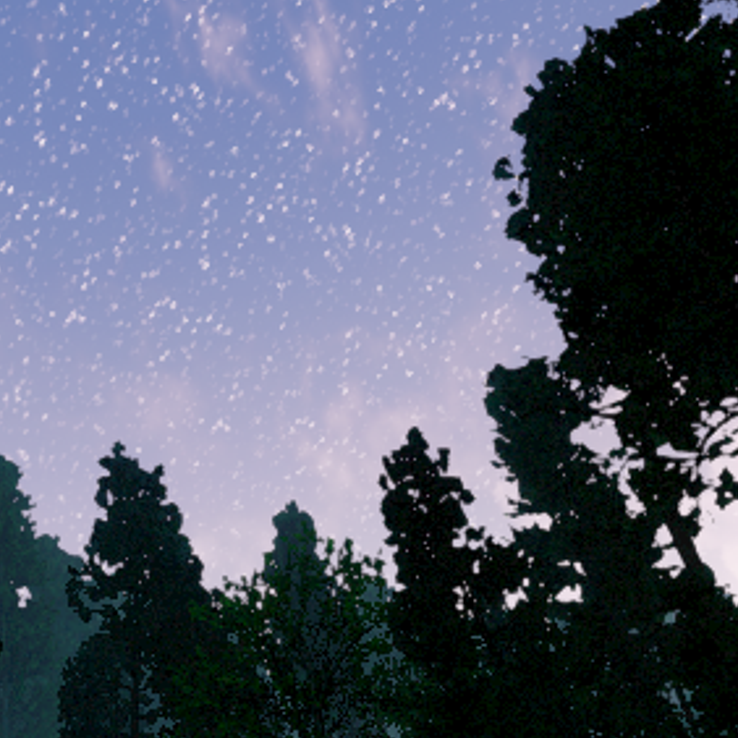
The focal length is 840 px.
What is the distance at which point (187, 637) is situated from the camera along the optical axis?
64.1 metres

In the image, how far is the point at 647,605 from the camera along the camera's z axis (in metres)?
67.2

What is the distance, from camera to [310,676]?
51.7 meters

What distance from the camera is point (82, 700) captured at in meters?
66.7

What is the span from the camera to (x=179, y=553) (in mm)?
75538

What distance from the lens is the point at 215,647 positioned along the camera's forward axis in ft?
210

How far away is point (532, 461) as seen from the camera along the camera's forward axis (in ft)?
246
